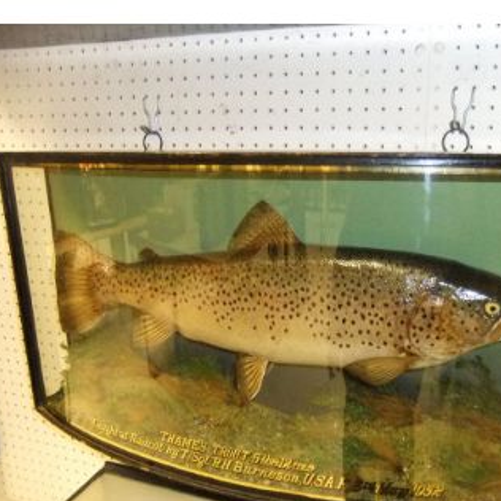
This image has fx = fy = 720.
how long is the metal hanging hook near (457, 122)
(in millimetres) 84
